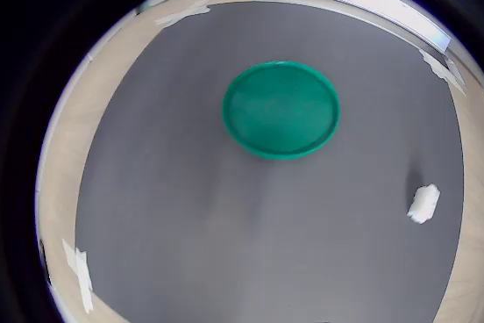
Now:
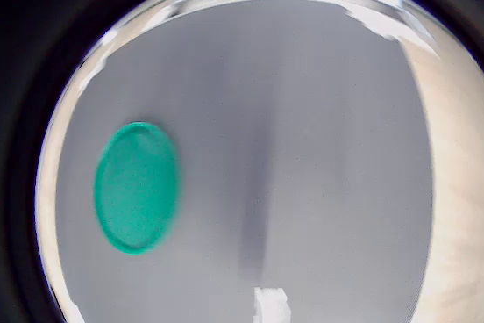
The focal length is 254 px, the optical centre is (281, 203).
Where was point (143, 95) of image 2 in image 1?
[287, 50]
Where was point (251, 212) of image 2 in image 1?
[382, 149]
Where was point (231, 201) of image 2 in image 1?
[371, 138]
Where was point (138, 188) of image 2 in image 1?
[292, 111]
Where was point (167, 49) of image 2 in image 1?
[300, 27]
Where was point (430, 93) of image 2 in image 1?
[458, 114]
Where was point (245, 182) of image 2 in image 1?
[379, 130]
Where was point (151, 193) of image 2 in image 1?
[306, 117]
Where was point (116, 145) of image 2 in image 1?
[259, 74]
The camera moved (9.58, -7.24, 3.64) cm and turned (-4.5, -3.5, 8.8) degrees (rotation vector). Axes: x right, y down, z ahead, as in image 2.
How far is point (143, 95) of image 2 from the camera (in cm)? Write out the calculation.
In image 1: (287, 50)
Lens distortion: too large to triangulate
Depth by eye ≈ 13.2 cm
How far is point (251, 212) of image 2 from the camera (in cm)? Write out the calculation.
In image 1: (382, 149)
Lens distortion: too large to triangulate
Depth by eye ≈ 12.8 cm
